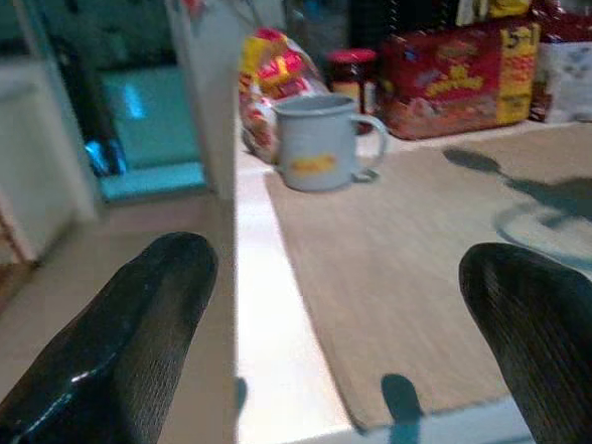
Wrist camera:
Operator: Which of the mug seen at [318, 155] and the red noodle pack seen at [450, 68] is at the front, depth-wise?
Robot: mug
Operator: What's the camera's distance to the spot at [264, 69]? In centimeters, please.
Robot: 44.6
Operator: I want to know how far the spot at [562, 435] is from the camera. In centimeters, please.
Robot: 6.6
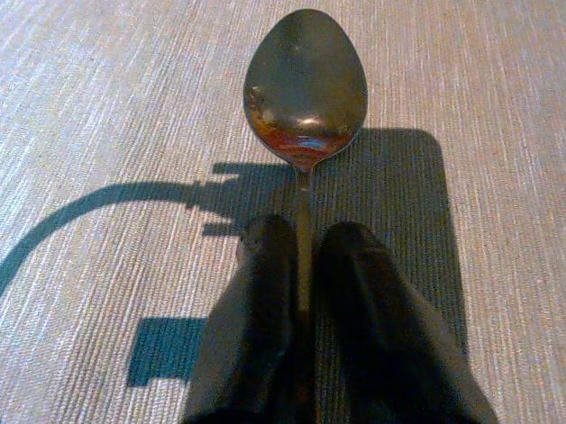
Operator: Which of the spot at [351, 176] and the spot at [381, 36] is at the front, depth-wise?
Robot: spot at [351, 176]
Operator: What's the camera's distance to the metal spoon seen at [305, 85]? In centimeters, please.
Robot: 11.8
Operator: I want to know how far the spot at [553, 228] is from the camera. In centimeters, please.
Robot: 10.0
